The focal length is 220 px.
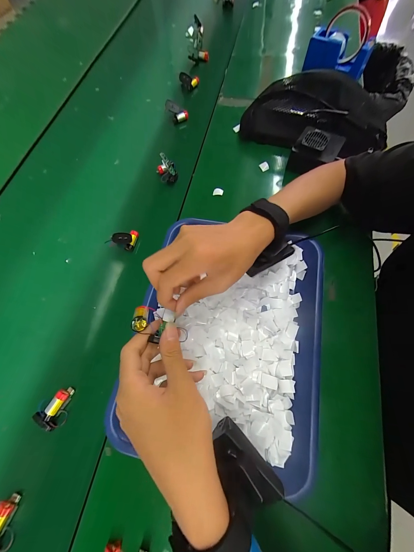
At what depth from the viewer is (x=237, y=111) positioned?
52.3cm

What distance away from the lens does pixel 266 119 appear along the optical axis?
0.446 m

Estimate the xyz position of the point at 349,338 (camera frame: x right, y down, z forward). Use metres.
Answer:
(0.212, 0.094, 0.322)

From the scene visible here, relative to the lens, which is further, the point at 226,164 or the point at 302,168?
the point at 226,164

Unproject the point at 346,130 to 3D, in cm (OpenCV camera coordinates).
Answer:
(26.3, -27.5, 40.8)

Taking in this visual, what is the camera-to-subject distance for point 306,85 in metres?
0.447

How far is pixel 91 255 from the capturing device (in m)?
0.421

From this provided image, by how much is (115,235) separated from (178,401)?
28.7 cm

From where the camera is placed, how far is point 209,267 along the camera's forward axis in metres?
0.210

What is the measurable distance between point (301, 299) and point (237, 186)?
0.274 meters

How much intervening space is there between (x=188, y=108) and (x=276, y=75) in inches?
12.60

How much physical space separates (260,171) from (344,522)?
1.734 feet

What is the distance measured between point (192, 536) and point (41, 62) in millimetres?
1023

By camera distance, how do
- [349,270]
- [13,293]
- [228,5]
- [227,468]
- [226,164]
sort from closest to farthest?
[227,468], [349,270], [13,293], [226,164], [228,5]

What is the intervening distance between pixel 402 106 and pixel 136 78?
115.8cm

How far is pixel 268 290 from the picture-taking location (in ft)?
1.103

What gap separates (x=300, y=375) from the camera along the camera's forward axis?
28.1 cm

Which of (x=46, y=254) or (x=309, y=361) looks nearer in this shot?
(x=309, y=361)

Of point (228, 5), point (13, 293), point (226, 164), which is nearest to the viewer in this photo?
point (13, 293)

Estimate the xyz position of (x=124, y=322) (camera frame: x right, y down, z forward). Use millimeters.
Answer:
(-166, 94, 434)

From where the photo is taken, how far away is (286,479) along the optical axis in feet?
0.790

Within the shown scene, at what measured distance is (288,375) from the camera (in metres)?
0.289

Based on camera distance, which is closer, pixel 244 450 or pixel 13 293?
pixel 244 450
